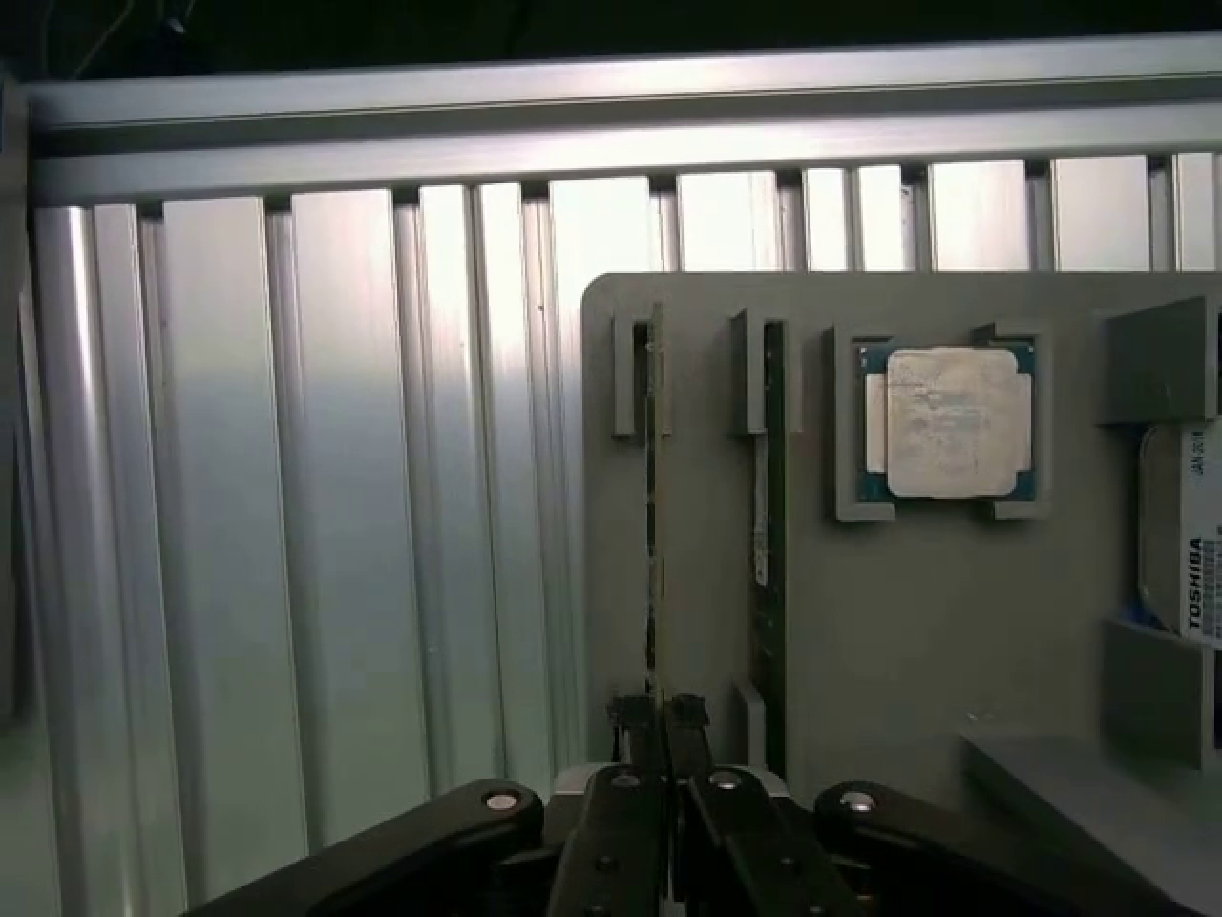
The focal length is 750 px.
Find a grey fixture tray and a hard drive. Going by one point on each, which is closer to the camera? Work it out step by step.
Grey fixture tray: pixel (898, 650), depth ~ 22.9 cm
Hard drive: pixel (1184, 556), depth ~ 20.5 cm
Depths: 20.5 < 22.9
Closer to the camera: hard drive
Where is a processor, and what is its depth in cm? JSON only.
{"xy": [944, 423], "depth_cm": 21.4}
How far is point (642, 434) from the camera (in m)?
0.23
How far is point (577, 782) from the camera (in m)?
0.11
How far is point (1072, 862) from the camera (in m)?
0.09
